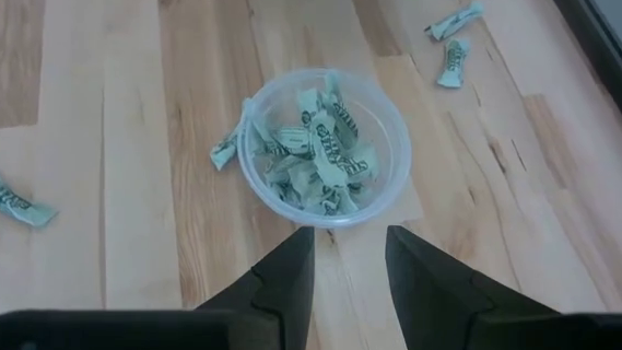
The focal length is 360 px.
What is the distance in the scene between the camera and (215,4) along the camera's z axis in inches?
12.45

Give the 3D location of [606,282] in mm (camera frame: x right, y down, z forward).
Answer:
(222, 81, 259)

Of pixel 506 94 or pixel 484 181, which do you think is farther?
pixel 506 94

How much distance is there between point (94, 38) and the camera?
0.944 ft

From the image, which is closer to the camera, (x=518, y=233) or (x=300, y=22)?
(x=518, y=233)

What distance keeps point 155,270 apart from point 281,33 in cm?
21.7

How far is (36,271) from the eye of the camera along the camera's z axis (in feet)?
0.715

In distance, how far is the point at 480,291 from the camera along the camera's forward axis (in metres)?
0.065

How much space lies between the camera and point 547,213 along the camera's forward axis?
0.276m

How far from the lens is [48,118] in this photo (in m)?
0.257

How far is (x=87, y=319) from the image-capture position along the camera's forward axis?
0.117 ft

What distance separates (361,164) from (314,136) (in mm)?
33

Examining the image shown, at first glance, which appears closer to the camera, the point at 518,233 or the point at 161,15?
the point at 518,233

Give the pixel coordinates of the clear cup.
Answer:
(327, 146)

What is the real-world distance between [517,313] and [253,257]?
19.6 cm

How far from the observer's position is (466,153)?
0.288 m

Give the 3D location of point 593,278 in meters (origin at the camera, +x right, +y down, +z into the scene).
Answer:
(0.212, 0.077, 0.259)

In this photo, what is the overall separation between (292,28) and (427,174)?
173 mm
